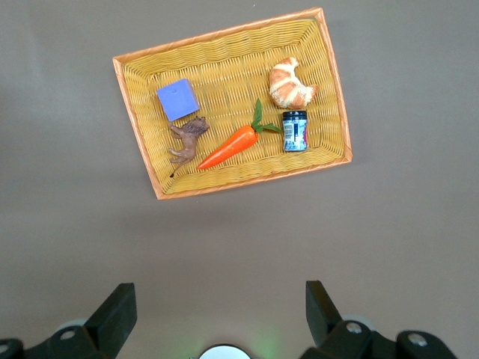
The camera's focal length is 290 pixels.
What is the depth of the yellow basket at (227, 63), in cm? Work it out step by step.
Actual span ≈ 38.5 cm
Opposite edges: (134, 132), (339, 83)
Span in pixels = √((339 − 134)² + (132 − 83)²) = 211 px
Depth = focal length × actual span / span in pixels = 290 × 38.5 / 211 = 52.9 cm
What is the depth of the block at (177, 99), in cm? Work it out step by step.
Actual span ≈ 6.1 cm
Opposite edges: (171, 84), (185, 115)
Span in pixels = √((185 − 171)² + (115 − 84)²) = 34 px
Depth = focal length × actual span / span in pixels = 290 × 6.1 / 34 = 52.0 cm
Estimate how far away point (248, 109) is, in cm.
58.7
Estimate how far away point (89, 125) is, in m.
0.602
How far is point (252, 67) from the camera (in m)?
0.571
